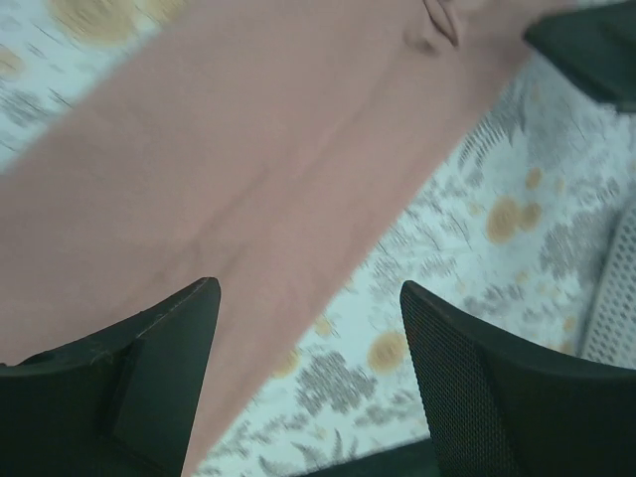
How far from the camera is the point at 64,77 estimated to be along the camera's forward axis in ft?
0.65

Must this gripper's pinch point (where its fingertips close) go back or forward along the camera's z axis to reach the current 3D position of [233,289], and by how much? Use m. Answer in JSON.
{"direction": "forward", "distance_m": 0.122}

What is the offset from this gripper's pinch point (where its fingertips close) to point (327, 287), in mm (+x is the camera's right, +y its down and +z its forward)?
(15, 18, 157)

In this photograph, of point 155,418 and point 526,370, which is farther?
point 155,418

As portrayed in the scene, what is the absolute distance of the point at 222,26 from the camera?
226 millimetres

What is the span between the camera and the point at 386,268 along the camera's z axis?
1.080ft

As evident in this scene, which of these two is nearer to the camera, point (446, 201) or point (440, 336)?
point (440, 336)

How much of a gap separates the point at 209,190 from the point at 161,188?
2.9 centimetres

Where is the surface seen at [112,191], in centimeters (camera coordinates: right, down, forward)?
(-11.3, -2.9, 22.2)

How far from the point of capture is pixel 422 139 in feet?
1.02

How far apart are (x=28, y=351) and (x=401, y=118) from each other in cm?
29.1

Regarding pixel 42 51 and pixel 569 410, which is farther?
pixel 42 51

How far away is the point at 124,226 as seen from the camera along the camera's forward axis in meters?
0.23

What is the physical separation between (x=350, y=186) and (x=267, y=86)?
9.1 centimetres

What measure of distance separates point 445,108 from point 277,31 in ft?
0.50

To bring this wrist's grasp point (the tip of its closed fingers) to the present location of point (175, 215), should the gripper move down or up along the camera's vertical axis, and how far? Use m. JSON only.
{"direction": "up", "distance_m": 0.035}

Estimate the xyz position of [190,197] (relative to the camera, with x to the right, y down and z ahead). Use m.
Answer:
(-0.075, -0.028, 0.242)

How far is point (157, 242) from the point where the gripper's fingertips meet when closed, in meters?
0.13

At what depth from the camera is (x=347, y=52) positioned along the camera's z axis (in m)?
0.26

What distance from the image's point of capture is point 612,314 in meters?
0.47

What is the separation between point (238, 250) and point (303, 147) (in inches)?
3.27

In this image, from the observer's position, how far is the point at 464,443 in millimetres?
87

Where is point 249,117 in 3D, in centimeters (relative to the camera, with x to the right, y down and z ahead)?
(-3.8, -7.9, 24.6)

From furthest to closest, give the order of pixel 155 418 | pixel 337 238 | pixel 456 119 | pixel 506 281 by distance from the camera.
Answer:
pixel 506 281, pixel 456 119, pixel 337 238, pixel 155 418

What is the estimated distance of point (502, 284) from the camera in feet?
1.33

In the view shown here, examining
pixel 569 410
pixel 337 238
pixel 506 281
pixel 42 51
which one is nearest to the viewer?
pixel 569 410

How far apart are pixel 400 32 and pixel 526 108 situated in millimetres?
158
